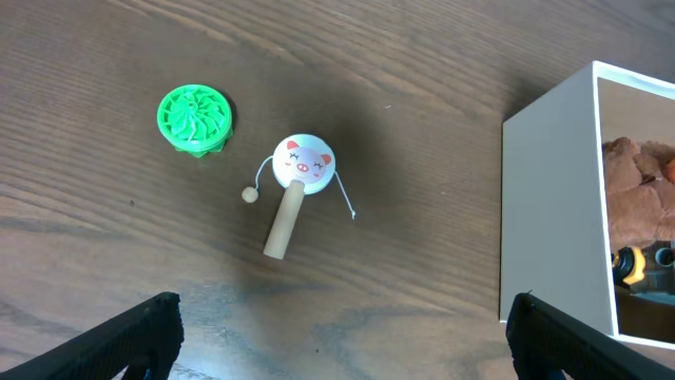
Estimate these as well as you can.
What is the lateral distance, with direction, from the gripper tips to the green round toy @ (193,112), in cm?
Left by 10.6 cm.
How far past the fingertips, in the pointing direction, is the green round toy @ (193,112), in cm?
17.6 cm.
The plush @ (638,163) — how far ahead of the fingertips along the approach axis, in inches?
6.6 in.
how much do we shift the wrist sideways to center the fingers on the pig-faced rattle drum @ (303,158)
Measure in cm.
Left by 2.9 cm.
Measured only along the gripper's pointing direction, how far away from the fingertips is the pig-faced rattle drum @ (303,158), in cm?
18.4 cm.
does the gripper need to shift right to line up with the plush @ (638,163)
Yes.
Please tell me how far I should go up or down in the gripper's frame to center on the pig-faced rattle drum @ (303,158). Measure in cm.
Down by 2.5 cm.
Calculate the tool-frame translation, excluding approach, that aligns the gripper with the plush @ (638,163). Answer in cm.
Right by 22.4 cm, down by 2.1 cm.
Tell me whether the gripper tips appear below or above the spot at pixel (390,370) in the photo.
Above.
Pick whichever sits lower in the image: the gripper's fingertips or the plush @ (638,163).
The gripper's fingertips.
